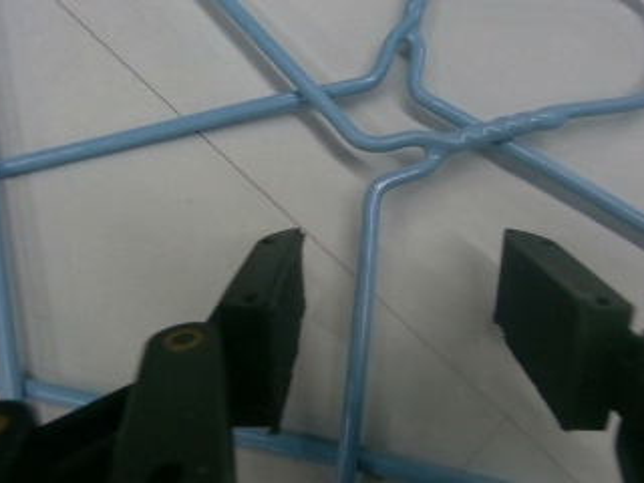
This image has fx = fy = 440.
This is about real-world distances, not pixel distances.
Between the point at (636, 298) and the point at (260, 453), what's the distance?
Answer:
Approximately 104 millimetres.
Between the point at (174, 129) and the point at (542, 228), what's the distance?
Answer:
Approximately 106 millimetres.
Between the point at (498, 397) and the point at (176, 226), what's the distance?
Answer:
Approximately 97 millimetres.
Estimate the distance between the camera and the point at (636, 298).
Answer:
Approximately 106 millimetres.
Looking at this photo, what's the depth of the point at (558, 232)?
Answer:
Approximately 112 millimetres.
Depth estimate for the point at (176, 226), please.
Answer:
Approximately 125 millimetres.
